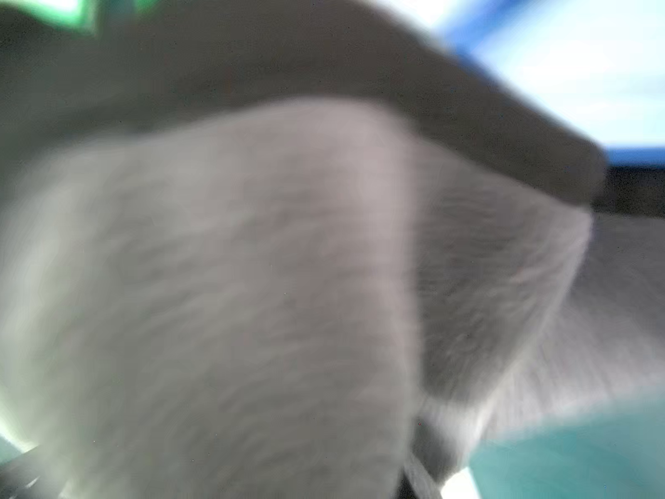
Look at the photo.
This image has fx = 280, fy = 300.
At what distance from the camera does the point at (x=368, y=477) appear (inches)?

2.0 inches

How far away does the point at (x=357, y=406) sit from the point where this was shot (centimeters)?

5.4 centimeters

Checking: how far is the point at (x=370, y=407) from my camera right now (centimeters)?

5.5 centimeters

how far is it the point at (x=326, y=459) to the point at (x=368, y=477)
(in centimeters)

0.9 centimeters

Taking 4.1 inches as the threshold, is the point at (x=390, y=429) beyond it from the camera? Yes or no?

no

